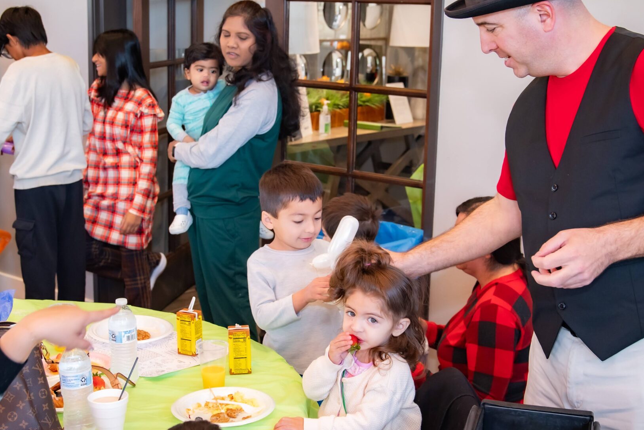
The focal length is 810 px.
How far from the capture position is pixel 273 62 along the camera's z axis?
3.23 meters

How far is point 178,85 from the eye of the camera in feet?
16.0

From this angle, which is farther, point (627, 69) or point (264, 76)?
point (264, 76)

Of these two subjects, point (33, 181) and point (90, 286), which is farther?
point (90, 286)

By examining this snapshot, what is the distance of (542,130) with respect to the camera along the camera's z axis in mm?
1781

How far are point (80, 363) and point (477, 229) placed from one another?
0.99 metres

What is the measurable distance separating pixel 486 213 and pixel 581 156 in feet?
1.34

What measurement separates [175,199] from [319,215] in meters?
1.15

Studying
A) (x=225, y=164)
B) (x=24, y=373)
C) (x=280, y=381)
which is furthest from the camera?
(x=225, y=164)

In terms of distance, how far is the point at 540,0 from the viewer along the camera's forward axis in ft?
5.36

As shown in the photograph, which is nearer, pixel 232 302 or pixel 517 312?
pixel 517 312

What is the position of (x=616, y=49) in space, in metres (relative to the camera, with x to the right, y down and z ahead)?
(0.61, -0.34, 1.66)

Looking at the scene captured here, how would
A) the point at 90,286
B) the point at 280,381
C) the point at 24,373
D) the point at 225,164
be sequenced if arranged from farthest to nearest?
the point at 90,286 → the point at 225,164 → the point at 280,381 → the point at 24,373

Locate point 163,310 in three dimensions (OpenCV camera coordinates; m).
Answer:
(-0.96, 0.58, 4.89)

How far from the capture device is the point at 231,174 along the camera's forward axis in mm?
3167

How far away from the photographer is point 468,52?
307 cm

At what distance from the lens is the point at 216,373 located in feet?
6.37

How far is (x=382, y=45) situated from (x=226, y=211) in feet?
3.13

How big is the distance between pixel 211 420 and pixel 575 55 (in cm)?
111

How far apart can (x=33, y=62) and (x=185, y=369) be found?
2.04 m

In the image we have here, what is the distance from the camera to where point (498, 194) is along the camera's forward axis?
6.65ft

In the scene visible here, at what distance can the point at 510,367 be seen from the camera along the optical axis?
7.47ft

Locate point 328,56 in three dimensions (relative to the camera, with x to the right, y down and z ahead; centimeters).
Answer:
(3, -70, 356)
